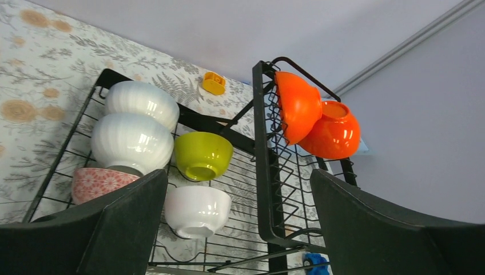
(1) How far are you from the yellow-green bowl at (204, 150)? Measure from the fingertips.
Solution: That's about 10.9 inches.
(2) left/right distance from the fingertips to the glossy orange bowl at (330, 141)
Solution: Looks like 5.5 inches to the right.
(3) How far past the fingertips, in the pointing direction, is the cream bowl at (132, 140)?
Solution: 5.1 inches forward.
(4) Which side of the fingers is the cream bowl at (132, 140) on, and how far over?
Solution: About 5.8 inches to the left.
(5) I want to know how far the glossy orange bowl at (330, 141) is from the camera.
Solution: Approximately 15.1 inches.
